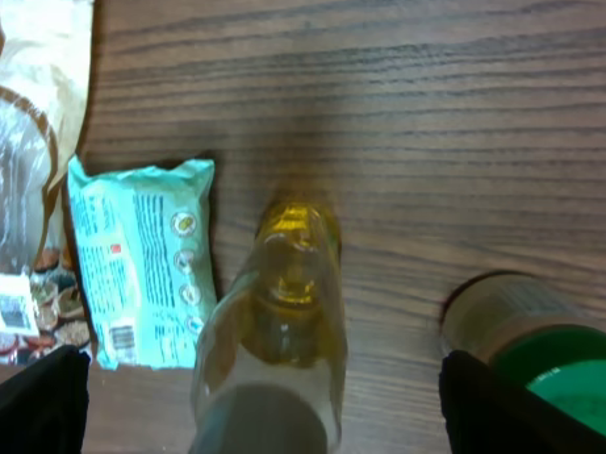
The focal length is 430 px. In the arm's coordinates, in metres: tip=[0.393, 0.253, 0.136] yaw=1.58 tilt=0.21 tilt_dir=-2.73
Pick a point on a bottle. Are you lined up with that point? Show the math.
Bottle: at (271, 350)
Spot straight below the gripper: (274, 366)
Offset right in the image ≈ -0.002 m
Offset up in the image ≈ -0.001 m
Image right, in the arm's axes = (cos(yaw), sin(yaw)) = (cos(1.58), sin(1.58)) = (-0.009, 1.000)
Image up, in the arm's axes = (-sin(yaw), cos(yaw)) = (-1.000, -0.009)
Move = offset right × image right + offset up × image up = -0.002 × (-0.009, 1.000) + (-0.001) × (-1.000, -0.009) = (0.001, -0.002) m
Goal = tip + move = (0.393, 0.253) + (0.001, -0.002) = (0.394, 0.251) m
Length of the move = √(0.001² + (-0.002)²) = 0.002 m
Lined up (within 0.02 m)? 0.002 < 0.02, so yes
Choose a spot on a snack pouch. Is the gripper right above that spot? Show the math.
Snack pouch: at (139, 209)
Spot straight below the gripper: (274, 366)
Offset right in the image ≈ -0.077 m
Offset up in the image ≈ 0.010 m
Image right, in the arm's axes = (cos(yaw), sin(yaw)) = (cos(1.58), sin(1.58)) = (-0.009, 1.000)
Image up, in the arm's axes = (-sin(yaw), cos(yaw)) = (-1.000, -0.009)
Move = offset right × image right + offset up × image up = -0.077 × (-0.009, 1.000) + 0.010 × (-1.000, -0.009) = (-0.009, -0.077) m
Goal = tip + move = (0.393, 0.253) + (-0.009, -0.077) = (0.384, 0.176) m
Length of the move = √((-0.009)² + (-0.077)²) = 0.078 m
Lined up (within 0.02 m)? 0.078 ≥ 0.02, so no
